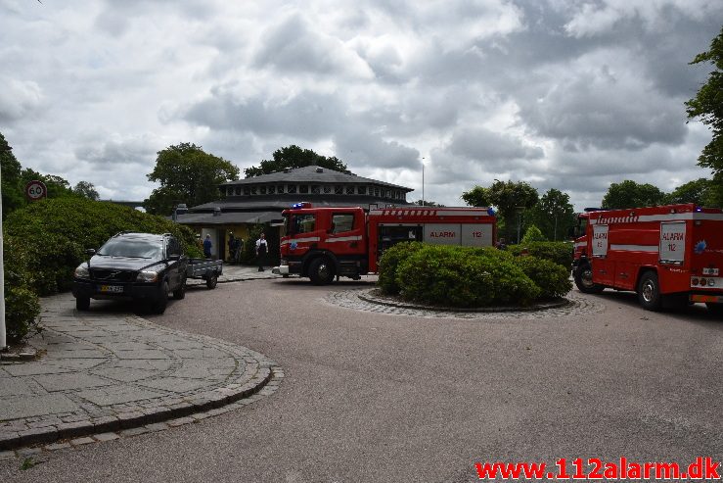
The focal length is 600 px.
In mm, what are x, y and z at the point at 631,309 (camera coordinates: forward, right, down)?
(14867, 6741, 1685)

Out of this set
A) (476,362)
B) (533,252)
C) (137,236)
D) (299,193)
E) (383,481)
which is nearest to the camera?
(383,481)

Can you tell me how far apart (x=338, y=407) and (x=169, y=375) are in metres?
2.16

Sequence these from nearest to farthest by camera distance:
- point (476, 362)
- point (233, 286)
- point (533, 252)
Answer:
point (476, 362) → point (233, 286) → point (533, 252)

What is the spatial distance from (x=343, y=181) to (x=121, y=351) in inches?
1730

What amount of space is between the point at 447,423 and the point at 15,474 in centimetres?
334

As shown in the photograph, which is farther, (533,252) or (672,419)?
(533,252)

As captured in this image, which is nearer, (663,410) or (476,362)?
(663,410)

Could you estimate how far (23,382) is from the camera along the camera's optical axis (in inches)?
238

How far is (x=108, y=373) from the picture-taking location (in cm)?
664

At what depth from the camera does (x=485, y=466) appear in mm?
4270

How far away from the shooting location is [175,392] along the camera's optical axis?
598 cm

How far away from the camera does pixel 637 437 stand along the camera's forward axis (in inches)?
194

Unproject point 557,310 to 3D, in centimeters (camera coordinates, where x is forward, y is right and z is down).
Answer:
(1400, 460, 161)

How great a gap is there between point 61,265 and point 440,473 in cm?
1439

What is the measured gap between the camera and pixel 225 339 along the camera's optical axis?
9.76 meters

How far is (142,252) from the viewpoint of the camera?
1373 cm

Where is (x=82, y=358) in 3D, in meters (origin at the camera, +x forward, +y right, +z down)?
(7.41, -3.47, 1.45)

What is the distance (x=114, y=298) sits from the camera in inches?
480

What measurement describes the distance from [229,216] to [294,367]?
39.2m

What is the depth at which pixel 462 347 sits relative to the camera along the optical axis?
914 cm

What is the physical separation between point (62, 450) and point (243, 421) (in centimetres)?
146
